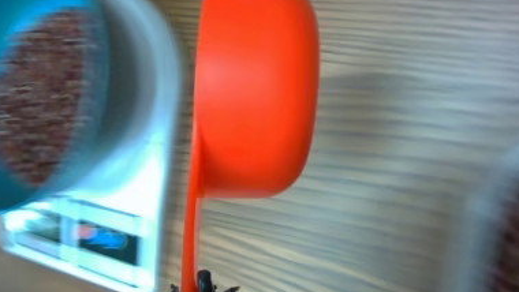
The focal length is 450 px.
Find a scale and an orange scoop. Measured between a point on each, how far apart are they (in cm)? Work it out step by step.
Scale: pixel (89, 232), depth: about 33.7 cm
Orange scoop: pixel (256, 86), depth: about 9.9 cm
Difference in the image plane: about 12.3 cm
Depth difference = 33.7 - 9.9 = 23.8 cm
Total distance = sqrt(difference in the image plane^2 + depth difference^2) = sqrt(12.3^2 + 23.8^2) = 26.8 cm
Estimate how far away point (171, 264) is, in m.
0.33
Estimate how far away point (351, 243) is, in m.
0.27
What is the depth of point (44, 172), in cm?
30.4
